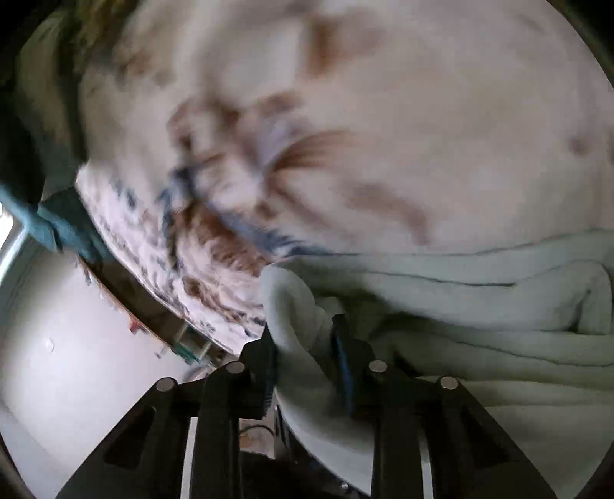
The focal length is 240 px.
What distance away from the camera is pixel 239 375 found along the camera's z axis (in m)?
0.072

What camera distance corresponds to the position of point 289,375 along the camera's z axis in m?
0.085

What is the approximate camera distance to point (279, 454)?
0.724 ft

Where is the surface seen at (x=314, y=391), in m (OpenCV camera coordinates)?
(0.004, 0.050, 0.081)

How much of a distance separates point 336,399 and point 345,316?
0.133 feet

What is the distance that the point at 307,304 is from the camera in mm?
102

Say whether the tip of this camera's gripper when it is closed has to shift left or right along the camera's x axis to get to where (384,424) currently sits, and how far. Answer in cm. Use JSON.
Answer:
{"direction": "right", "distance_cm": 2.1}

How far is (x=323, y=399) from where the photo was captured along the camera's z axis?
0.258 feet

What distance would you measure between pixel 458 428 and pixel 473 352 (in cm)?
4.8

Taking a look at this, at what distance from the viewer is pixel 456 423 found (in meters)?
0.047

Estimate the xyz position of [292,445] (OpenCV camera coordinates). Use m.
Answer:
(-0.014, 0.217, 0.214)

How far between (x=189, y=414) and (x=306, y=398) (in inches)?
1.76

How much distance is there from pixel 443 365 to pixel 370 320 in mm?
43

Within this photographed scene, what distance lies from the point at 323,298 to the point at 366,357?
3.9cm

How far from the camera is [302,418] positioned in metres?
0.076

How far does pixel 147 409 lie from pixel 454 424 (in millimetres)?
98

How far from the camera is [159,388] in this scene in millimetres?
64

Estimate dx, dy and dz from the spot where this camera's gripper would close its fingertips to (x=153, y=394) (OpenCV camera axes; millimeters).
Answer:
(-54, 10, -69)

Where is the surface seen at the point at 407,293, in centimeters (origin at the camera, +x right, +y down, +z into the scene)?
(4.1, 1.3, 8.7)

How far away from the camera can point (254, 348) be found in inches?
3.56
